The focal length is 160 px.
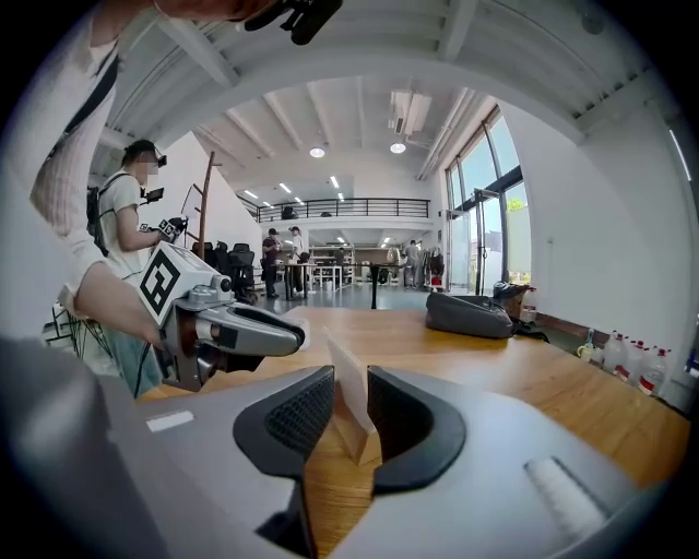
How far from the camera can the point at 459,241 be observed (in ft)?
14.21

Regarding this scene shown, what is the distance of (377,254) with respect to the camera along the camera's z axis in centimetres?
613.0

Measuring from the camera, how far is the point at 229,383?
9.52 inches

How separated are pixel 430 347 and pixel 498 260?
3.77 m

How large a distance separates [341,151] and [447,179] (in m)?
3.99

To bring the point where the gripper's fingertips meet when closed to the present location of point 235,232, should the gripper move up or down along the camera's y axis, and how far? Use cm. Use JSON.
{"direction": "up", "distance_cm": 121.6}

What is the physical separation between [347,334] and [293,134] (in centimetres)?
660.2

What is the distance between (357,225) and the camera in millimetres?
6080

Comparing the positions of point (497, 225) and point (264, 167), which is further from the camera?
point (264, 167)

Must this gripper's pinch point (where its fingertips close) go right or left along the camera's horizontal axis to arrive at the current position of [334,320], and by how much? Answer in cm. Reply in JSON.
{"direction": "left", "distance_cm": 6.3}

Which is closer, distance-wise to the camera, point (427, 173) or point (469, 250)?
point (469, 250)

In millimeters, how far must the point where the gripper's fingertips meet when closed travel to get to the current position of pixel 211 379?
332

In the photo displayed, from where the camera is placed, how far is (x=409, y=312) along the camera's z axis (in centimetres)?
79.3

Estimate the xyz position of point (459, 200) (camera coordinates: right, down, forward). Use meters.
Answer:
(3.437, -2.592, 4.401)

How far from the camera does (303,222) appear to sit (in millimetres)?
6083

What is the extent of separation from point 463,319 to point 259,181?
7.61 m

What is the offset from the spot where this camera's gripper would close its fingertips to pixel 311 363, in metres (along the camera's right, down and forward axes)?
(-0.084, 0.135, 0.246)

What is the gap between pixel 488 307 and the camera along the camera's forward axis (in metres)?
0.64

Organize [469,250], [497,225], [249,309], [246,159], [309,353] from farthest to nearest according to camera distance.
[246,159] → [469,250] → [497,225] → [309,353] → [249,309]

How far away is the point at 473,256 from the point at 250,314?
17.353ft

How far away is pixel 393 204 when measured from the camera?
5.93 meters

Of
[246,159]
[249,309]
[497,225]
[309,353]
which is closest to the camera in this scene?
[249,309]

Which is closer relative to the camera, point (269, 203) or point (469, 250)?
point (469, 250)

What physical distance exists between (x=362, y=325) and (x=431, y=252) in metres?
5.79

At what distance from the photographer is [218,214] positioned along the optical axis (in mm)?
2724

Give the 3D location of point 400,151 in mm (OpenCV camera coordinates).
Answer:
(1582, -4225, 4410)

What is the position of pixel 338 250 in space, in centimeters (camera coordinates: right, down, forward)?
(-49.1, -114.0, 598.5)
